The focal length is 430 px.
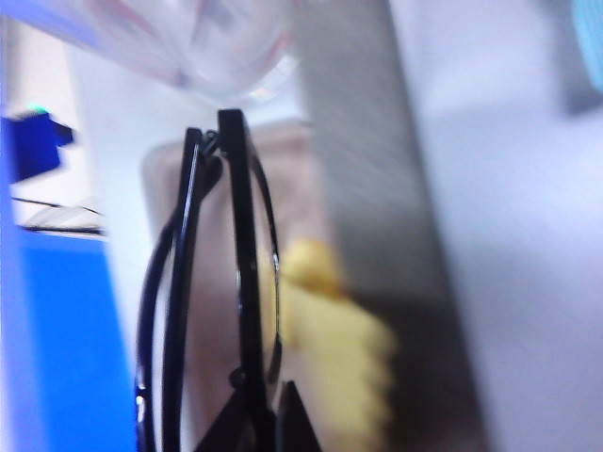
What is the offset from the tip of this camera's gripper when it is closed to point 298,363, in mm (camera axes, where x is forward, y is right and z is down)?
(59, 6, 13)

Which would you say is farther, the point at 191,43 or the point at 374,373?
the point at 191,43

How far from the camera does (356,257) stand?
147 mm

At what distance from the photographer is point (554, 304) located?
0.123 meters

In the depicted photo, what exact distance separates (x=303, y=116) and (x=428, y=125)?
0.045 meters

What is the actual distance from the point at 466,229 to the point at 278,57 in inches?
3.62

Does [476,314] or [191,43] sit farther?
[191,43]

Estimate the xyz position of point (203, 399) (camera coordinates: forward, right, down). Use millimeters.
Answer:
(173, -41, 71)

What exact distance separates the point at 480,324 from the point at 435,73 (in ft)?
0.261

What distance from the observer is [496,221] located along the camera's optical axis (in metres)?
0.130

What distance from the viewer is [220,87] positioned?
0.561ft

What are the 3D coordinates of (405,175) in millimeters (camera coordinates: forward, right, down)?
(141, 32, -16)

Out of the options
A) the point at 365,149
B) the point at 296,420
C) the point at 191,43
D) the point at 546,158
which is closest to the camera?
the point at 296,420

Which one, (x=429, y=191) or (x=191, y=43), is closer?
(x=429, y=191)

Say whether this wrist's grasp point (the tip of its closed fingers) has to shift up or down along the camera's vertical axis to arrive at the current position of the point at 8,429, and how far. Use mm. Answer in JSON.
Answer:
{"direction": "down", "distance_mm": 75}

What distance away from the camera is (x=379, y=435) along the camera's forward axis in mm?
142

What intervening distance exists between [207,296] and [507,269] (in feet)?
0.362

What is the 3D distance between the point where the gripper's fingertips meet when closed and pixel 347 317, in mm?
57

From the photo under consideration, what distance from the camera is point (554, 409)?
0.122 meters

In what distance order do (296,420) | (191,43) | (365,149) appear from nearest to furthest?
(296,420)
(365,149)
(191,43)

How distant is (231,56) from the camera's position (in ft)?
0.555

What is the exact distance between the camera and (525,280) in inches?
4.97

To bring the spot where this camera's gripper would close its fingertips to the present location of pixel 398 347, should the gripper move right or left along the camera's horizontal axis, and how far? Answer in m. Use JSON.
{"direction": "right", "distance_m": 0.039}

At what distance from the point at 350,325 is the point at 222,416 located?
0.232 ft

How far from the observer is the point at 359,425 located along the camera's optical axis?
145mm

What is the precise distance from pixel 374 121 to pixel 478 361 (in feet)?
0.274

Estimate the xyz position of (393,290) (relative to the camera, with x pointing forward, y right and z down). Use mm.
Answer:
(142, 29, 22)
